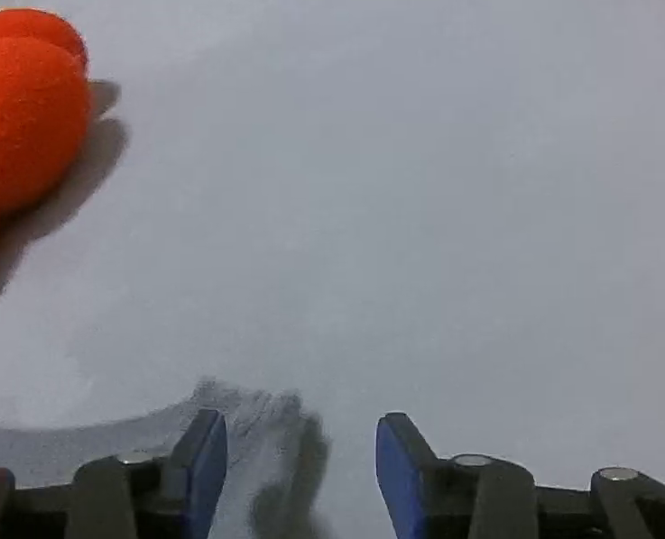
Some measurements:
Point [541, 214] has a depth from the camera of 24 centimeters.
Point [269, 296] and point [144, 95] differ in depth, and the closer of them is point [269, 296].
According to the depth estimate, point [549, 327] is 20 centimeters from the camera.
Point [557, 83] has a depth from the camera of 30 centimeters.
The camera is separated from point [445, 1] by 42 centimeters.
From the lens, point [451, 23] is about 39 centimeters away.
